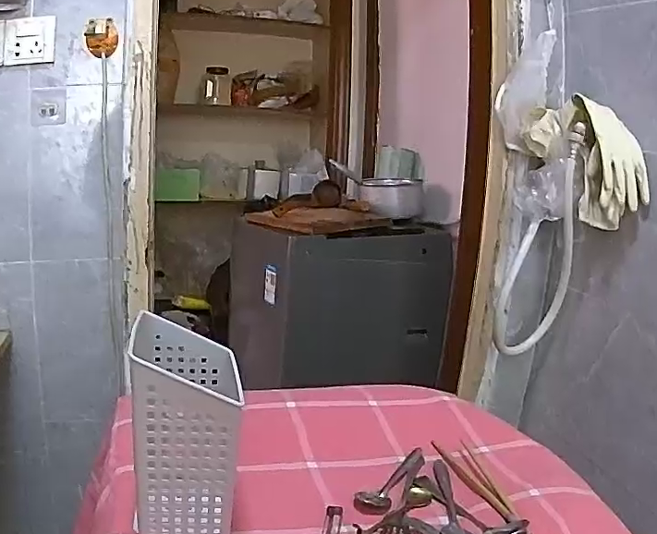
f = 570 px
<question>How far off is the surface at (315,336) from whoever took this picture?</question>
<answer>145.7 cm.</answer>
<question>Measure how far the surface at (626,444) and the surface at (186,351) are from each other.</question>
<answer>85.5 cm.</answer>
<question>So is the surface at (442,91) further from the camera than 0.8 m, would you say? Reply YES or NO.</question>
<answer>YES.</answer>
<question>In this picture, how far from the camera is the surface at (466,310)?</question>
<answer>124.8 cm.</answer>
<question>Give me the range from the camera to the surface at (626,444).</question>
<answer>92.4 cm.</answer>
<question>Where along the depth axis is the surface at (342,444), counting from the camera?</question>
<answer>59.1 cm.</answer>
